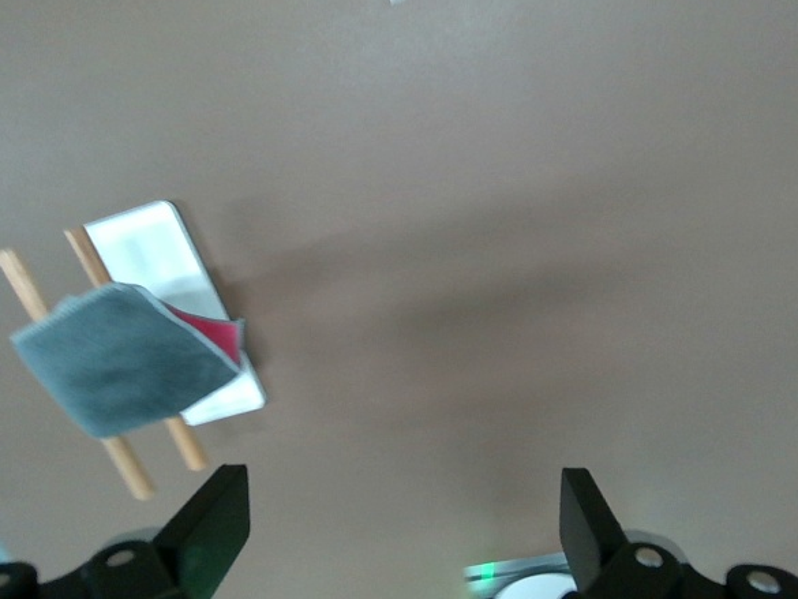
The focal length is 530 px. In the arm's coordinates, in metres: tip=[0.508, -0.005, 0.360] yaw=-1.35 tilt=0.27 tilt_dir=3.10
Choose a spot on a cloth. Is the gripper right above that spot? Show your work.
Cloth: pixel (123, 359)
Where the gripper would land: (456, 211)
Offset right in the image ≈ -0.275 m
Offset up in the image ≈ -0.095 m
Image right, in the arm's axes = (cos(yaw), sin(yaw)) = (cos(-1.35), sin(-1.35)) = (0.219, -0.976)
Image up, in the arm's axes = (-sin(yaw), cos(yaw)) = (0.976, 0.219)
Move = offset right · image right + offset up · image up = -0.275 · (0.219, -0.976) + (-0.095) · (0.976, 0.219) = (-0.153, 0.248) m
Goal = tip + move = (0.508, -0.005) + (-0.153, 0.248) = (0.355, 0.243) m
Distance to move = √((-0.153)² + 0.248²) = 0.291 m
Lined up (within 0.02 m)? 0.291 ≥ 0.02, so no
